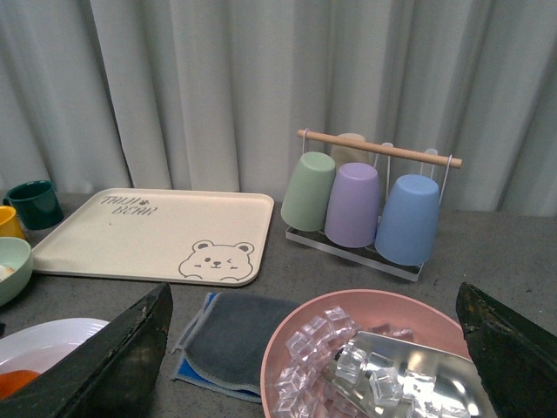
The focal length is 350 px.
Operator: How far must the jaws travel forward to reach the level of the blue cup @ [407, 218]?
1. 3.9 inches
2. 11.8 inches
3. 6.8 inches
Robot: 2
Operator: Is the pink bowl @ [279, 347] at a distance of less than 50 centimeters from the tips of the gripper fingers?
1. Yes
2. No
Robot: 1
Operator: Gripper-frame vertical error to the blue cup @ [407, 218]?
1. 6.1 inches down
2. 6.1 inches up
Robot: 1
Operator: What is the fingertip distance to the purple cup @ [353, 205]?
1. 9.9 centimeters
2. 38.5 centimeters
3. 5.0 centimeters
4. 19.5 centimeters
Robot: 2
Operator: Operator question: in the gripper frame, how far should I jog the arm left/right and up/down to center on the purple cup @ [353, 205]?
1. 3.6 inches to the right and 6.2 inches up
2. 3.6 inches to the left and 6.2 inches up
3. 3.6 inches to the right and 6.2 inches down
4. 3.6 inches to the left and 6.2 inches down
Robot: 3
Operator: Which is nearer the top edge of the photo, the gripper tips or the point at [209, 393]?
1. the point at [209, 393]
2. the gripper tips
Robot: 2
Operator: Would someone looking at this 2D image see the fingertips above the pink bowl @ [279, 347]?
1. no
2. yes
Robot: 2
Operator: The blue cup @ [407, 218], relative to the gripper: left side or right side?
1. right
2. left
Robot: 1
